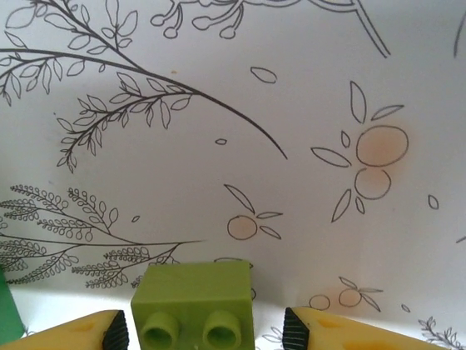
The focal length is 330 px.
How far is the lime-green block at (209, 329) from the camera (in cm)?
8.6
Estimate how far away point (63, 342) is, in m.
0.072
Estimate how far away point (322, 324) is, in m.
0.079
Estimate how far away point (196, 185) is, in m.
0.092
